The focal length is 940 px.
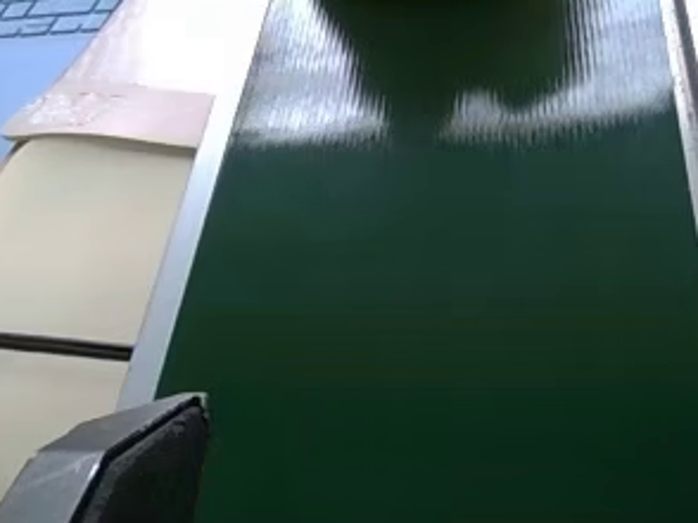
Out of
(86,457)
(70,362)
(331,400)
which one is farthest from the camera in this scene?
(70,362)

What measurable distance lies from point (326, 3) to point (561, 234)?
0.07 m

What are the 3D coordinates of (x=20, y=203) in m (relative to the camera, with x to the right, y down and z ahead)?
(-0.084, -0.014, 0.255)

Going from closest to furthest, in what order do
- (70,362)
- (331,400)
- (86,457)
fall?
(86,457) < (331,400) < (70,362)

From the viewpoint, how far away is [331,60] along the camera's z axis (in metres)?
0.17

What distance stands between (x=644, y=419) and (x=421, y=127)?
81mm

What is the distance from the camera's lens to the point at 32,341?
0.20 m

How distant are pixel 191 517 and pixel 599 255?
0.07 metres

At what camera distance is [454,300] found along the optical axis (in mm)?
139

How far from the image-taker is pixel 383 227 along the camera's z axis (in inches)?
6.21

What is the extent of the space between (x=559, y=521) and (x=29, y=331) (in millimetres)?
144

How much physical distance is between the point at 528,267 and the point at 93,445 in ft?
0.26

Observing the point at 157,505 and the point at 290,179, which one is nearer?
the point at 157,505

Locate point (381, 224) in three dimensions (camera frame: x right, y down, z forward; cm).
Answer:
(0.5, -0.6, 15.8)

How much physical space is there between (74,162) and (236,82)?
2.44 inches

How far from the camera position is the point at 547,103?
0.17 metres

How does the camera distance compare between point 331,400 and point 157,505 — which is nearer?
point 157,505

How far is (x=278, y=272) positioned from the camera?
6.22 inches

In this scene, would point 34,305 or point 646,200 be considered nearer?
point 646,200

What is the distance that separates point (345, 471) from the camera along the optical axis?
0.12 metres

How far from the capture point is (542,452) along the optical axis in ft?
0.38

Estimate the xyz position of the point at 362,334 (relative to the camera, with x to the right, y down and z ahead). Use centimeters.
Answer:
(0.2, 1.1, 13.9)

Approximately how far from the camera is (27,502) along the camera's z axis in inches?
2.82
